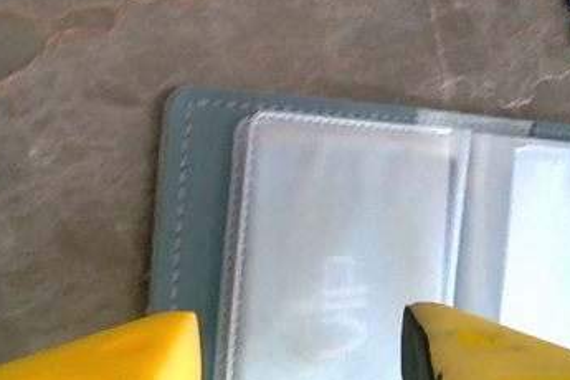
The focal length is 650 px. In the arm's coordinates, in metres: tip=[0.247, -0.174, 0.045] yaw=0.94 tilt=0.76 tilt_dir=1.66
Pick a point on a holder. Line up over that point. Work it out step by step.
Holder: pixel (192, 199)
Going straight down, the gripper lands at: (205, 293)
Error right in the picture: about -0.002 m
Error up in the picture: about 0.017 m
Picture right, in the arm's axes = (cos(yaw), sin(yaw)) = (cos(0.94), sin(0.94)) = (0.590, 0.808)
Picture up, in the arm's axes = (-sin(yaw), cos(yaw)) = (-0.808, 0.590)
Move = error right * picture right + error up * picture up = -0.002 * (0.590, 0.808) + 0.017 * (-0.808, 0.590) = (-0.015, 0.008) m
New position = tip + move = (0.247, -0.174) + (-0.015, 0.008) = (0.232, -0.166) m
Distance to move = sqrt((-0.015)^2 + 0.008^2) = 0.017 m
Lined up before moving (within 0.02 m)? 0.017 < 0.02, so yes
